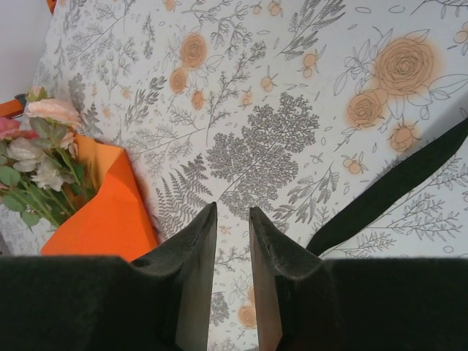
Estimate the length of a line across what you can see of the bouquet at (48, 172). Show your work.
Real size ≈ 20.6 cm
Edges: (48, 97), (48, 221)
Apparent size = 221 − 97 = 124 px
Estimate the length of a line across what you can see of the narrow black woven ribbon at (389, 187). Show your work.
Real size ≈ 2.3 cm
Edges: (382, 177), (398, 198)
Apparent size = √((398 − 382)² + (198 − 177)²) = 26 px
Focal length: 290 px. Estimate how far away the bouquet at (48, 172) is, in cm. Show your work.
Distance = focal length × real size ÷ apparent size = 290 × 20.6 ÷ 124 = 48.2 cm
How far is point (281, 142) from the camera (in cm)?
29.5
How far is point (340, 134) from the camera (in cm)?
26.1
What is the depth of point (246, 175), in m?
0.33
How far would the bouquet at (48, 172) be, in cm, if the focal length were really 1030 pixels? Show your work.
Distance = focal length × real size ÷ apparent size = 1030 × 20.6 ÷ 124 = 171.1 cm
